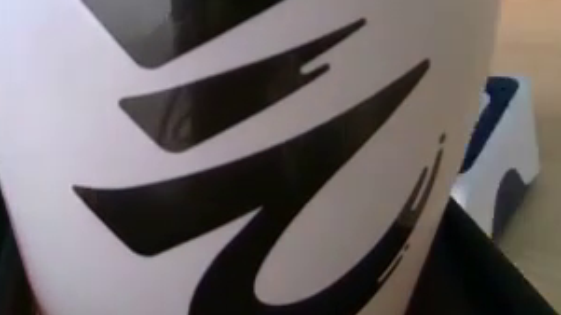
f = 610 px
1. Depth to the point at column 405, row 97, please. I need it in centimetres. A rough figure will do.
approx. 7 centimeters
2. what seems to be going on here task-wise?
it looks like a gripper is right up close to an object, maybe to grab it, but the exact task isn't clear.
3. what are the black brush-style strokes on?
they're on the curved surface of the big white object.
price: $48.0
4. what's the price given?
the price given is $48.0.
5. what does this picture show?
a close-up of a rounded white object with bold black brush-style markings, with part of a white and dark blue object behind it on the right.
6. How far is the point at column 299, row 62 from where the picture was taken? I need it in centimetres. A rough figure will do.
approx. 6 centimeters
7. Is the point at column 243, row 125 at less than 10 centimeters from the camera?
yes
